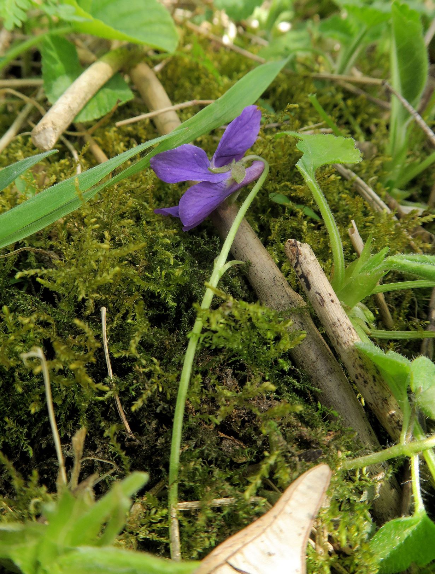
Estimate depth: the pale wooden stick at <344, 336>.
That's 3.6 inches.
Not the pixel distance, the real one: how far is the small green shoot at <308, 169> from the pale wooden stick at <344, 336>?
1.2 inches
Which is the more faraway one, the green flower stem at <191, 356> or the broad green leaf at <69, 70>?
the broad green leaf
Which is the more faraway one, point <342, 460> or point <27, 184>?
Point <27, 184> is further away.
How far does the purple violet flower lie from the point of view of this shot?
Its depth is about 4.0 inches.
